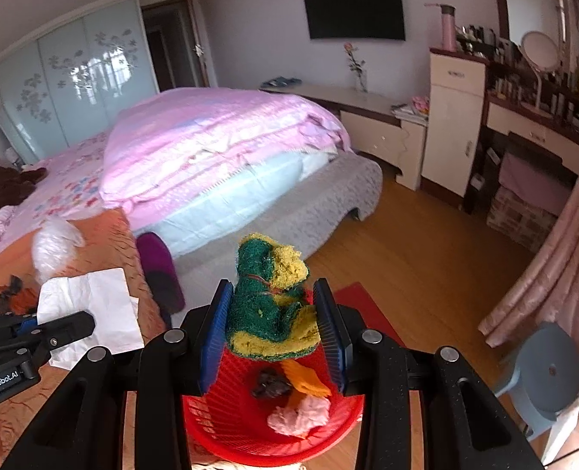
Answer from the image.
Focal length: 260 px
the point at (x=52, y=143) depth	2270 mm
the point at (x=147, y=122) depth	952 mm
the point at (x=345, y=204) depth	1034 mm
the point at (x=392, y=312) depth	841 mm
the point at (x=378, y=252) depth	1059 mm
